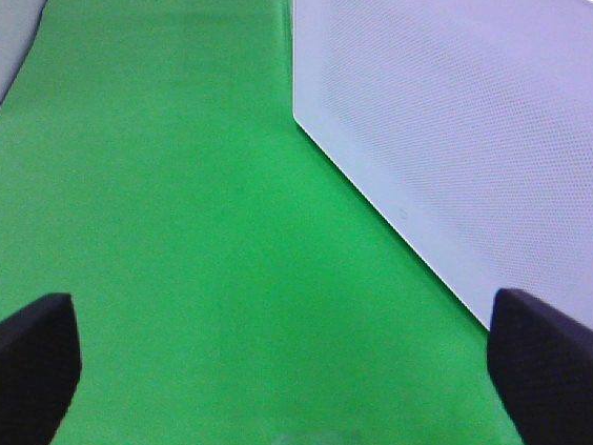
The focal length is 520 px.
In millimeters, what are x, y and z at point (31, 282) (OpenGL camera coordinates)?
(-214, -48, -421)

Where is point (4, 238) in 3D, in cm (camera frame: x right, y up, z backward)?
(-25.4, -1.3, -45.2)

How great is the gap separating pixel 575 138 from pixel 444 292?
0.587ft

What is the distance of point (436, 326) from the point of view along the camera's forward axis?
0.390m

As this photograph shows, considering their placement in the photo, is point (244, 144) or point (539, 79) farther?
point (244, 144)

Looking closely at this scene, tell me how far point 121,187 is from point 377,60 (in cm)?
26.7

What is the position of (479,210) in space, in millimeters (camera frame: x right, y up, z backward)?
(119, 8, -340)

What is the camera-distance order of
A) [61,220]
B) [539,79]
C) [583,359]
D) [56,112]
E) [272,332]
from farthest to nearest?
1. [56,112]
2. [61,220]
3. [272,332]
4. [539,79]
5. [583,359]

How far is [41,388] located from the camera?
4.11 inches

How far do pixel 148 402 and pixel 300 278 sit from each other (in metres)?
0.142

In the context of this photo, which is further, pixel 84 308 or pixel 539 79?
pixel 84 308

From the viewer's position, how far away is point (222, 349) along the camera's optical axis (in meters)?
0.380

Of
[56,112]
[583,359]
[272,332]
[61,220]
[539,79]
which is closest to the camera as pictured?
[583,359]

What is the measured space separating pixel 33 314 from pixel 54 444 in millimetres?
286

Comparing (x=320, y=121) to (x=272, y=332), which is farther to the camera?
(x=320, y=121)

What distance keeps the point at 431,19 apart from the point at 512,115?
3.05 inches

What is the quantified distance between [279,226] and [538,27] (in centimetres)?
26.1

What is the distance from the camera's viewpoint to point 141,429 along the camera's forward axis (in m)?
0.346

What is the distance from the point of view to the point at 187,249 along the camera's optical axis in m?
0.439

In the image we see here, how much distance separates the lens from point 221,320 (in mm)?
396

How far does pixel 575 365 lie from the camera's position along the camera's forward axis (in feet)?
0.305

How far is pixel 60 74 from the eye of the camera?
2.017ft

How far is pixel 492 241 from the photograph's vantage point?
34.2 cm
